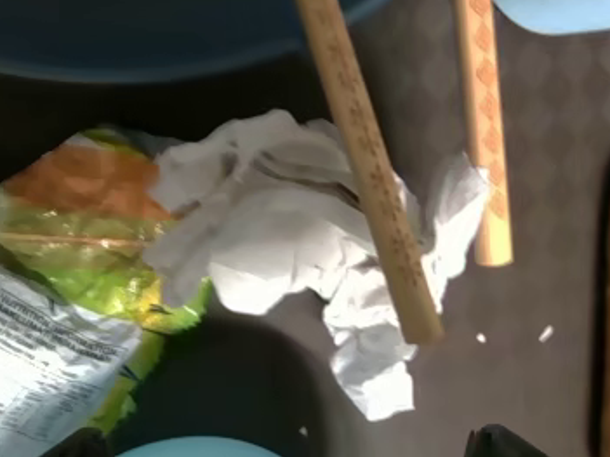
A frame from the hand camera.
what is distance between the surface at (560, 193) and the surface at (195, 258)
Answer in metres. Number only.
0.141
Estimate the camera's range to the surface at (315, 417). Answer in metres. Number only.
0.179
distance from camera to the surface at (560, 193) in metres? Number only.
0.201
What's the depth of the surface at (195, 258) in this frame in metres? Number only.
0.117
